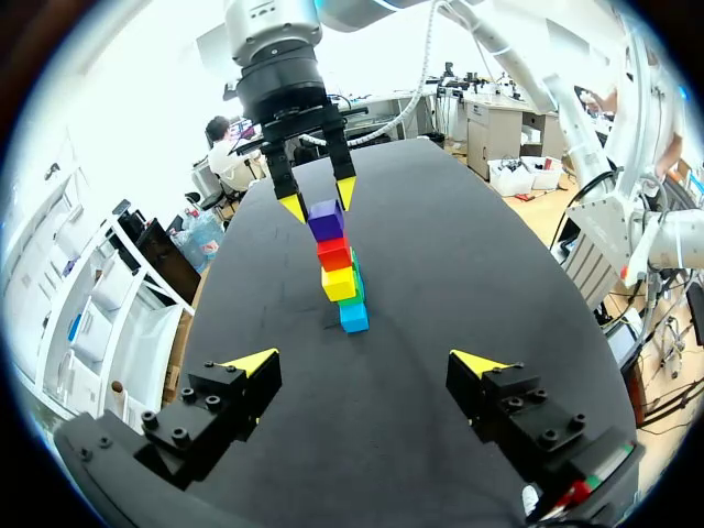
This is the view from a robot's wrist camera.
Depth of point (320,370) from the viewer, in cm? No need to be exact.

27

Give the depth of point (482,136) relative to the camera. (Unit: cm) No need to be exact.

162

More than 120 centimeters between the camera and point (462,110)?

yes

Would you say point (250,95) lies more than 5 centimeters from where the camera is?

yes

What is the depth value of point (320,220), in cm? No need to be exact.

23

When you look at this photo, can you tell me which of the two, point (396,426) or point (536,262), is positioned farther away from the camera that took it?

point (536,262)

